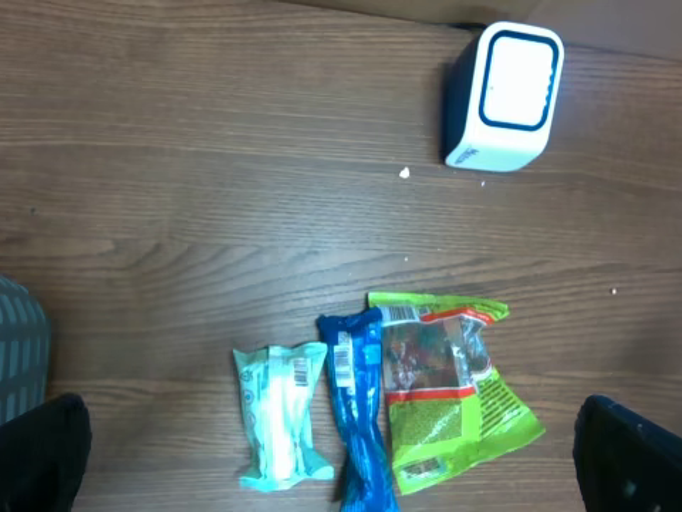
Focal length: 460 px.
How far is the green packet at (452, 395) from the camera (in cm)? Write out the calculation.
Actual span ≈ 16.2 cm
Edge pixels: (422, 295), (473, 465)
Apparent span = √((473 − 422)² + (465 − 295)²) = 177 px
Distance = focal length × actual span / apparent span = 460 × 16.2 / 177 = 42.1 cm
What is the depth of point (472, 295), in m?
0.48
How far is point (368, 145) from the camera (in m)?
0.47
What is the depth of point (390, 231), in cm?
46.9
